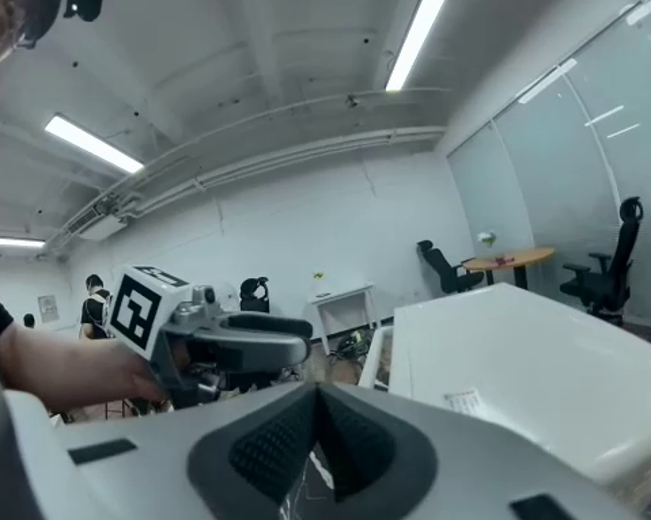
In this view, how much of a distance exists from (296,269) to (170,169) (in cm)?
273.1

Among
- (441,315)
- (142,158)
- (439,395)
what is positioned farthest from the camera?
(142,158)

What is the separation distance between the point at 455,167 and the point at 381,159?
1.240m

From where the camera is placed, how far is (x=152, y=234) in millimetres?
2948

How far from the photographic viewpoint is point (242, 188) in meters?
3.095

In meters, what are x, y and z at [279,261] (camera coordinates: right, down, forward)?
(-0.699, 0.015, 3.051)

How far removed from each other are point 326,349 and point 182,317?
2597mm

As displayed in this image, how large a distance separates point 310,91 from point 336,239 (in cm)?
239.3

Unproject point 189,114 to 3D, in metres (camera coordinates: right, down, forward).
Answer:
(-1.924, -2.156, 2.318)

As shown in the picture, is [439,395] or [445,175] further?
[445,175]

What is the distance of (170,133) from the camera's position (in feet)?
7.549

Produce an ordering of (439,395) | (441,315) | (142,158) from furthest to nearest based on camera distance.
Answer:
(142,158), (441,315), (439,395)

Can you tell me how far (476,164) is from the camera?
2.489m

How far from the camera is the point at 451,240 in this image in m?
3.226

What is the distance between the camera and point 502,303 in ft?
0.953

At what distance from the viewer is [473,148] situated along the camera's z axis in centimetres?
242.9

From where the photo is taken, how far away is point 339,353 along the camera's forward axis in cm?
230.3

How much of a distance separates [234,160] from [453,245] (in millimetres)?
3834

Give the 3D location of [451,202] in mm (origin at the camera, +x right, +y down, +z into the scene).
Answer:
(2202, -1026, 3255)

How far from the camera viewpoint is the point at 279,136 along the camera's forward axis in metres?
2.993

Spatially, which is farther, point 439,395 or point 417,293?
point 417,293

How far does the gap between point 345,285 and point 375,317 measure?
2.348ft

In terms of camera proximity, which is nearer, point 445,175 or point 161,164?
point 161,164
